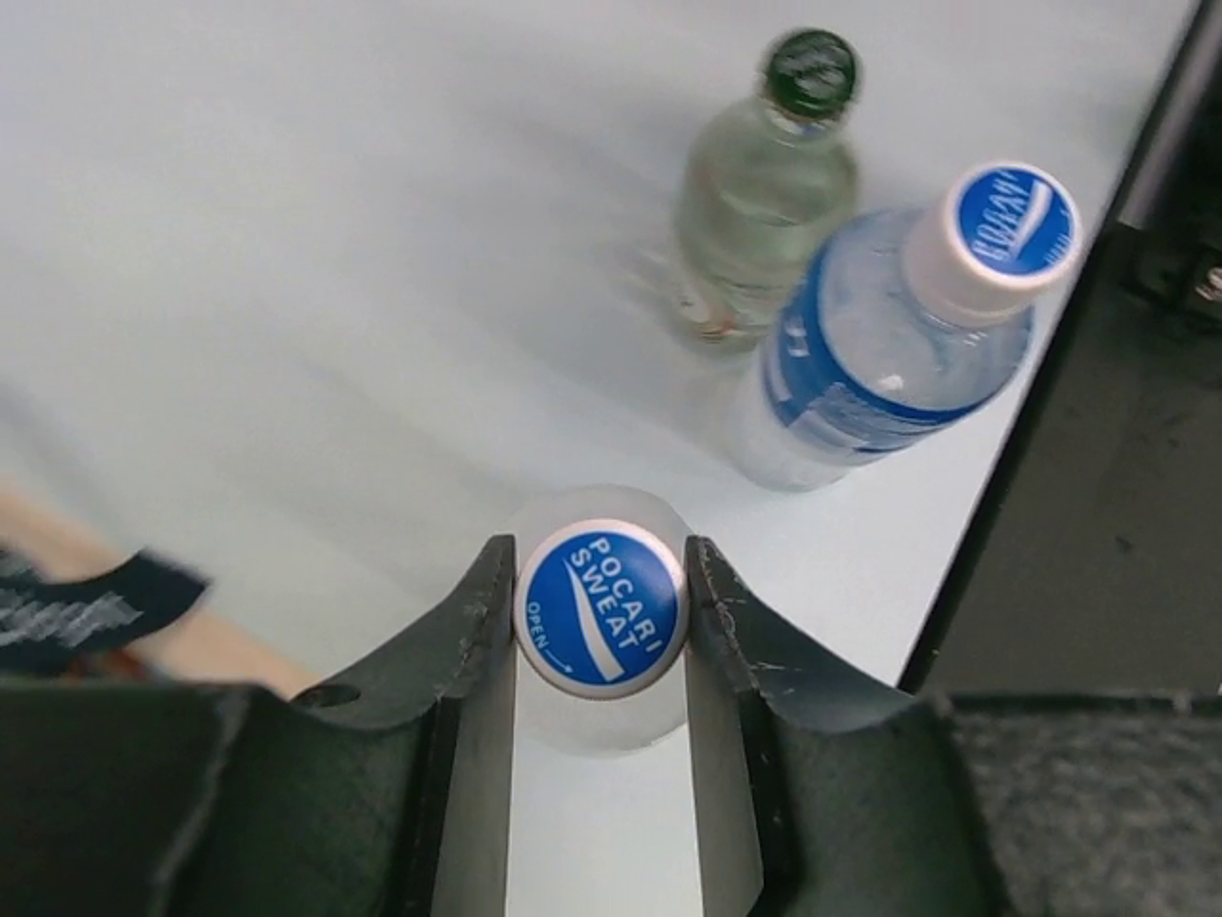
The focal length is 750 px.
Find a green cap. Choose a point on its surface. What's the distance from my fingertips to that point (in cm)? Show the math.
Where the fingertips would meet: at (608, 553), depth ≈ 14.9 cm
Green cap: at (812, 62), depth ≈ 20.3 cm
Ahead = object depth - fingertip depth = 20.3 - 14.9 = 5.4 cm
Right of the fingertips ≈ 5.5 cm
Down from the fingertips ≈ -12.8 cm
Total distance = √(ahead² + right² + down²) = √(5.4² + 5.5² + (-12.8)²) = 14.9 cm
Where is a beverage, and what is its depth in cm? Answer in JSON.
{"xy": [770, 180], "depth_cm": 22.9}
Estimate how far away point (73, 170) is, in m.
0.382
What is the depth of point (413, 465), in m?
0.355
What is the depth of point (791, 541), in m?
0.348
